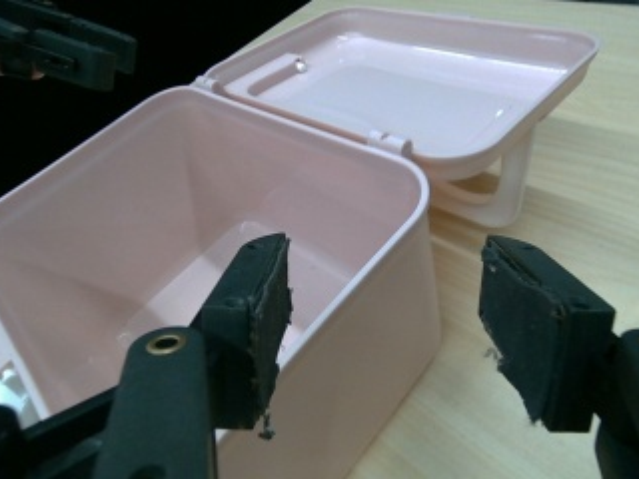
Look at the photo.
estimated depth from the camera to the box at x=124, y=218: 30.5 cm
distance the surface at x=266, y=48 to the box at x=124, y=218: 16.1 cm
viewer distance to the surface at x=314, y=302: 30.2 cm
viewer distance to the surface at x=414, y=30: 32.1 cm
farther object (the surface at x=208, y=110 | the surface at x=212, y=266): The surface at x=212, y=266
